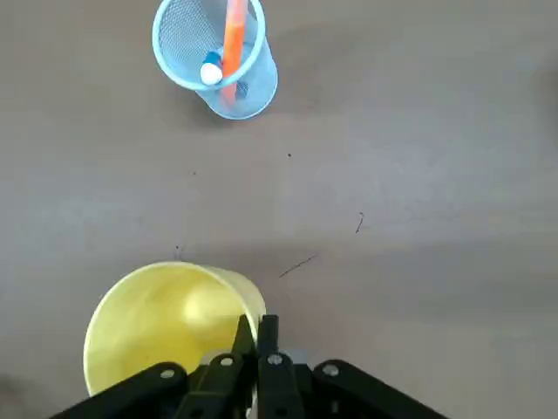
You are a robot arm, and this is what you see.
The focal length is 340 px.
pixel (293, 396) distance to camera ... 0.083 m
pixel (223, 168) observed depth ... 0.357 m
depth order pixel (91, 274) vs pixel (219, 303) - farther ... pixel (91, 274)
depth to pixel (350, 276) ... 0.336 m
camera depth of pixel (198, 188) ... 0.361 m
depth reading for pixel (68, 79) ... 0.386 m
